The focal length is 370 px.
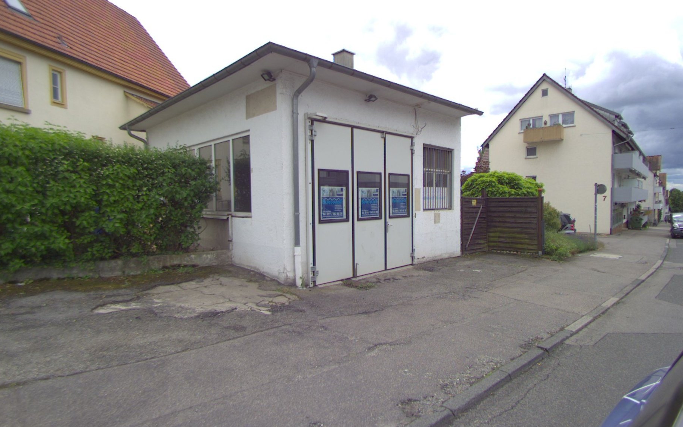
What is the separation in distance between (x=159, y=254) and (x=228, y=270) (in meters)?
1.42

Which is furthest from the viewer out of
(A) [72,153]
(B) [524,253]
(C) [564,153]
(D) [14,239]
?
(C) [564,153]

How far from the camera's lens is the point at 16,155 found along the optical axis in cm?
614

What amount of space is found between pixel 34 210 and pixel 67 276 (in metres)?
1.23

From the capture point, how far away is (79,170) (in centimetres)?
675

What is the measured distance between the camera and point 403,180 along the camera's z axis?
9.74 m

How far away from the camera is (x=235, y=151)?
27.5 feet

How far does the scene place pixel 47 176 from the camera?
6421 mm

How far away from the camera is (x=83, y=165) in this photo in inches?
265

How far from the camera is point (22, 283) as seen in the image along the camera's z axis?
6230 millimetres

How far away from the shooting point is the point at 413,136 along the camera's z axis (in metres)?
9.52

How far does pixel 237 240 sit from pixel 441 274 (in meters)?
4.75

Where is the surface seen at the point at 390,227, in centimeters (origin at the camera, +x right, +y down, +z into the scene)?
(120, 32, 902)

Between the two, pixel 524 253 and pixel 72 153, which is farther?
pixel 524 253

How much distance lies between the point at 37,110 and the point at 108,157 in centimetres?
935

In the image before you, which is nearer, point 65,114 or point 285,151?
point 285,151

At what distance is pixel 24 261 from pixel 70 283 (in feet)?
3.15

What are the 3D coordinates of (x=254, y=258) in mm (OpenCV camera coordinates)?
(-1820, 910, 7771)

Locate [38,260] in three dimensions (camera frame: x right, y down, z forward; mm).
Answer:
(-5332, 791, 6449)

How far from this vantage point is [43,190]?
6.44 metres

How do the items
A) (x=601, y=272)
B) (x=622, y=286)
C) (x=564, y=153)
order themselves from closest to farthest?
1. (x=622, y=286)
2. (x=601, y=272)
3. (x=564, y=153)

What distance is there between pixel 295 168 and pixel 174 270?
3.24 m

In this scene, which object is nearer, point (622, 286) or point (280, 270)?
point (280, 270)
